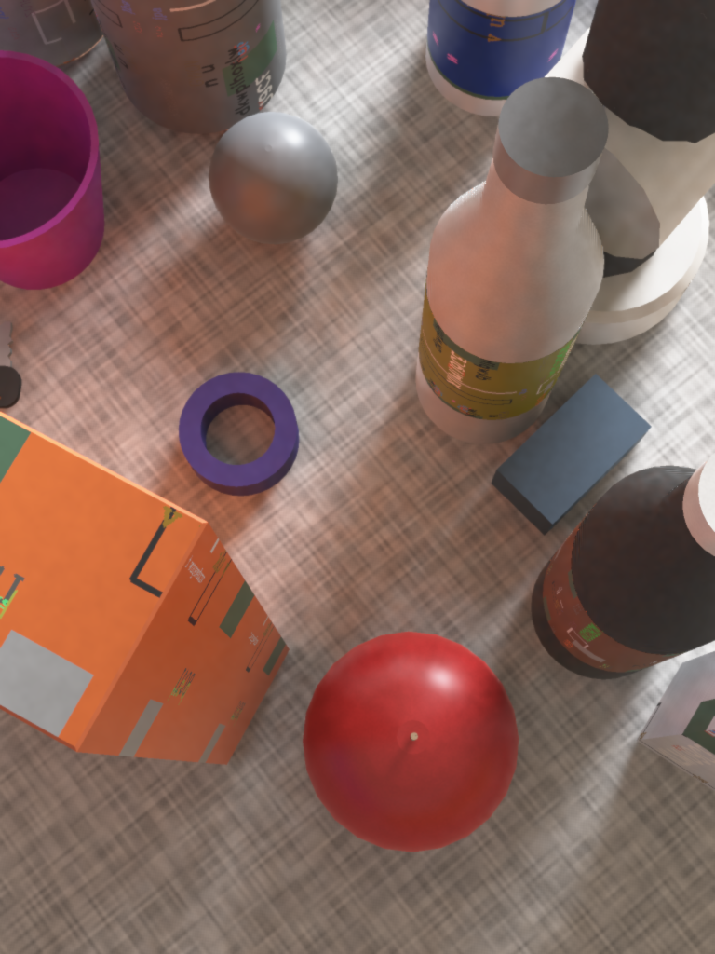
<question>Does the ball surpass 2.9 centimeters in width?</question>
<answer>Yes.</answer>
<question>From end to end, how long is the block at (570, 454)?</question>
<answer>The actual length of the block at (570, 454) is close to 6.4 centimeters.</answer>
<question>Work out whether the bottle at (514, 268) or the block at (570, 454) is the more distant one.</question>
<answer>Depth comparison of the bottle at (514, 268) and the block at (570, 454): the farther is the block.</answer>
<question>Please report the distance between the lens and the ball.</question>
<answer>In this image, the depth of the ball is roughly 54.4 centimeters.</answer>
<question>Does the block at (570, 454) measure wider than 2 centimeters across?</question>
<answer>Yes.</answer>
